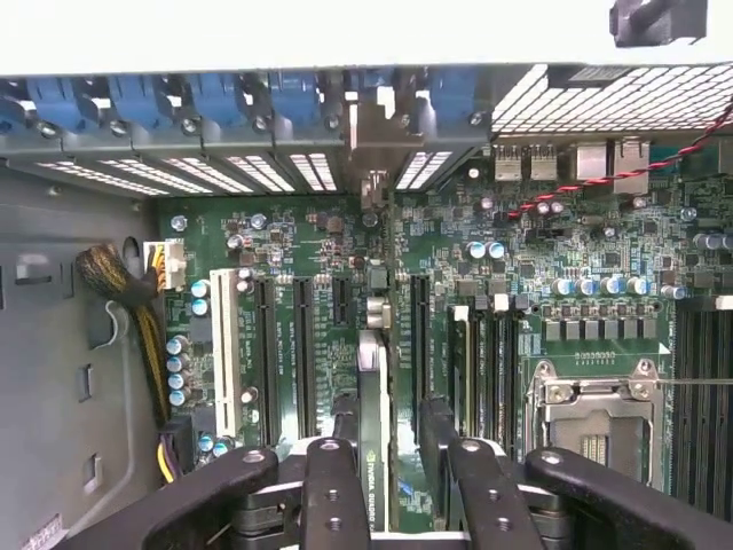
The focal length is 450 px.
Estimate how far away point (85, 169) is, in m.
0.15
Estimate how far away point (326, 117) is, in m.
0.13
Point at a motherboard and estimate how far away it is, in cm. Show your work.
Location: (538, 317)
Opposite edges: (169, 372), (709, 314)
Span in the image = √((709 − 169)² + (372 − 314)²) = 543 px
Actual span ≈ 29.1 cm
Distance from the camera = focal length × actual span ÷ span in the image = 450 × 29.1 ÷ 543 = 24.1 cm
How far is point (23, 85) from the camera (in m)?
0.12
